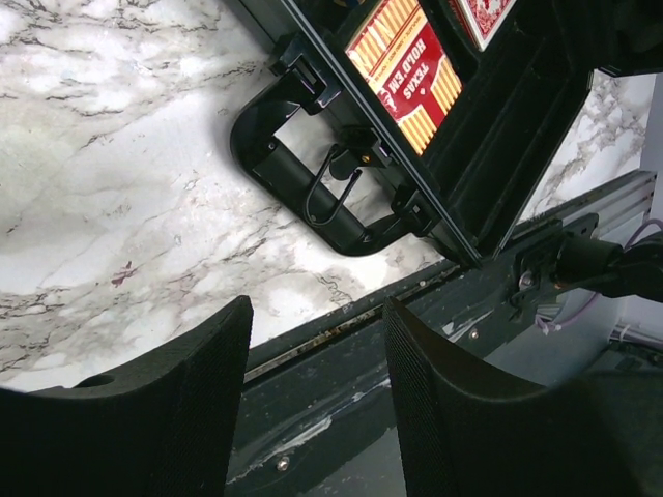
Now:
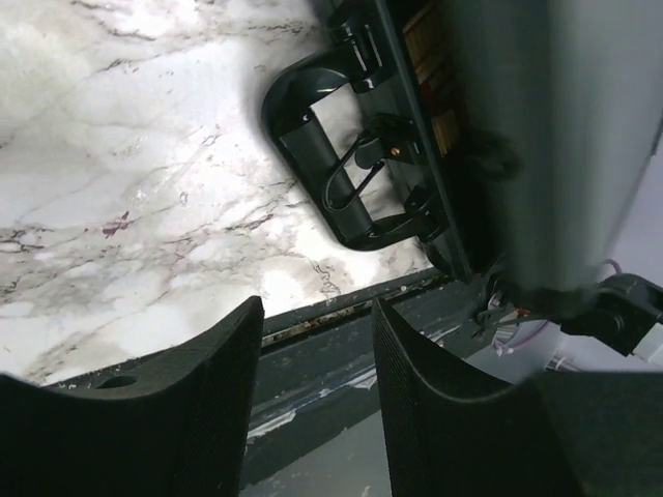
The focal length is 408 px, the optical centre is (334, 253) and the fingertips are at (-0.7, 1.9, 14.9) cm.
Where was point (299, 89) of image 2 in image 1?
[260, 122]
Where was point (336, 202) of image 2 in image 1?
[319, 216]
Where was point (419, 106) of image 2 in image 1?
[375, 113]
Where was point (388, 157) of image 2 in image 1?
[362, 164]
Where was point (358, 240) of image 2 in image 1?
[354, 247]
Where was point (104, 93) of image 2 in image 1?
[88, 166]
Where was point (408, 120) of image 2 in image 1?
[369, 128]
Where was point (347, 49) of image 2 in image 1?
[291, 78]
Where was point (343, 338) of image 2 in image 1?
[365, 341]
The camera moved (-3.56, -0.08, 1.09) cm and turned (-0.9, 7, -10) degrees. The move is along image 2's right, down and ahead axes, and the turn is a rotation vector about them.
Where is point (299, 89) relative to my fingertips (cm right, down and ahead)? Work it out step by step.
Same point in image 1: (260, 122)
Lens distortion: small
Corrected for the turn = (260, 122) rotated by (0.9, -7, 10) degrees = (232, 96)
Parallax in x = 232 − 299 = -67 px
Pixels from centre = 232 − 334 = -102 px
Depth = (focal length × move right − pixels from centre × move ahead) ÷ parallax = (408 × (-3.56) − (-102) × 1.09) ÷ (-67) = (-1452.48 − (-111.18)) ÷ (-67) = -1341.3 ÷ (-67) = 20.0 cm
Right of the camera = (x − centre x) × depth ÷ focal length = (299 − 334) × 20.0 ÷ 408 = -1.7 cm
Down from the camera = (y − centre y) × depth ÷ focal length = (89 − 253) × 20.0 ÷ 408 = -8.0 cm
From the fingertips = (right, down, depth) − fingertips = (-1.7, -8.0, 20.0) − (-0.7, 1.9, 14.9) = (-1.0, -9.9, 5.1) cm
Would the fingertips close on that exact spot? no
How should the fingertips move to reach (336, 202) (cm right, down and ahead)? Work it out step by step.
Same point in image 1: (319, 216)
Lens distortion: small
Corrected for the turn = (319, 216) rotated by (0.9, -7, 10) degrees = (276, 203)
Parallax in x = 276 − 336 = -60 px
Pixels from centre = 276 − 334 = -58 px
Depth = (focal length × move right − pixels from centre × move ahead) ÷ parallax = (408 × (-3.56) − (-58) × 1.09) ÷ (-60) = (-1452.48 − (-63.22)) ÷ (-60) = -1389.26 ÷ (-60) = 23.2 cm
Right of the camera = (x − centre x) × depth ÷ focal length = (336 − 334) × 23.2 ÷ 408 = 0.1 cm
Down from the camera = (y − centre y) × depth ÷ focal length = (202 − 253) × 23.2 ÷ 408 = -2.9 cm
From the fingertips = (right, down, depth) − fingertips = (0.1, -2.9, 23.2) − (-0.7, 1.9, 14.9) = (0.8, -4.8, 8.3) cm
Would the fingertips close on that exact spot? no
